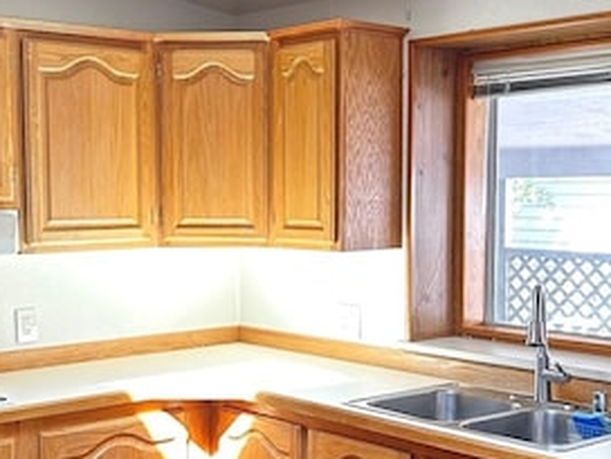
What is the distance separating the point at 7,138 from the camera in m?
3.34

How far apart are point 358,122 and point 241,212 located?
1.86ft

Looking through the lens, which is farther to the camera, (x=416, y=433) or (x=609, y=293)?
(x=609, y=293)

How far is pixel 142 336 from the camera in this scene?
4081 millimetres

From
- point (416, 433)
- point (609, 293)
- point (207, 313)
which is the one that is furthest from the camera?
point (207, 313)

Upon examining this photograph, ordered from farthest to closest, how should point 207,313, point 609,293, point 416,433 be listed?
point 207,313 → point 609,293 → point 416,433

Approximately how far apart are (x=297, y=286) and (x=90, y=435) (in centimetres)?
119

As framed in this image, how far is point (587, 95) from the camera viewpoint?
134 inches

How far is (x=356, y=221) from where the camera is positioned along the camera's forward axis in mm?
3532

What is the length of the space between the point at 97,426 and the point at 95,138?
1.00 metres

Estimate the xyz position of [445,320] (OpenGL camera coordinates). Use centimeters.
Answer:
(52, -34, -379)

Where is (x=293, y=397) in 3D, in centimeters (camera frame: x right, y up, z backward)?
(-4, -53, -320)

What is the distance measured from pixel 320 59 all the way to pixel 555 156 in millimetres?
873

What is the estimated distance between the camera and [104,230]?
11.8 ft

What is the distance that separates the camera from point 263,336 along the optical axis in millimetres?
4285

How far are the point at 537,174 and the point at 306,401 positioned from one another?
118cm

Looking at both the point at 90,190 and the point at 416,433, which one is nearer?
the point at 416,433

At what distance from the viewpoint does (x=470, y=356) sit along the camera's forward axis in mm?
3396

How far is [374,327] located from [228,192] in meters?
0.74

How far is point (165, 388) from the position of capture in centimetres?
340

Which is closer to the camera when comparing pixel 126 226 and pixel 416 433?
pixel 416 433

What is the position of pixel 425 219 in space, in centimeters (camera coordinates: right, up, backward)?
(43, 3, -368)

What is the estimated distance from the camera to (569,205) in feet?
11.4
